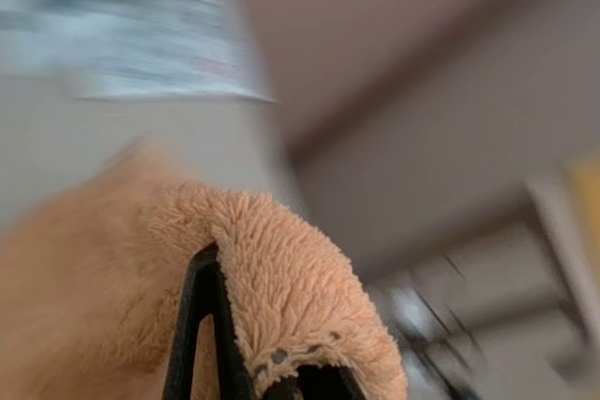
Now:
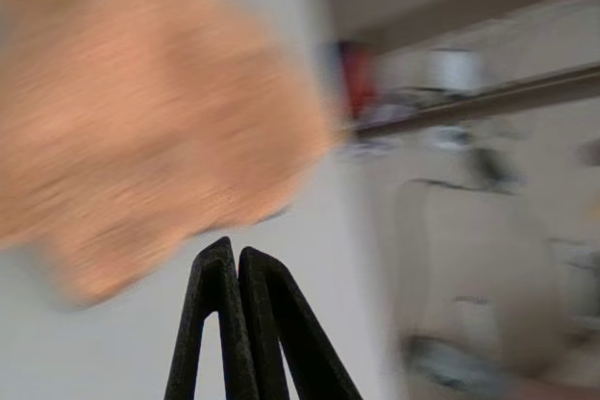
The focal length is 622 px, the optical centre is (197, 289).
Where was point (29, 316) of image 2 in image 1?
out of view
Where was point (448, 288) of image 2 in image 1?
out of view
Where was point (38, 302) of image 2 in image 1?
out of view
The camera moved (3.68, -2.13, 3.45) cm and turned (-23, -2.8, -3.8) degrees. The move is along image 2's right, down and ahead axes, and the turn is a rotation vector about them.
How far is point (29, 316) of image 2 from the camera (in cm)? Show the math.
Same point in image 1: out of view, so can't triangulate
Depth by eye ≈ 27.0 cm
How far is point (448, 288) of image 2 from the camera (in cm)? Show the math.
Same point in image 1: out of view, so can't triangulate
Depth by eye ≈ 140.6 cm
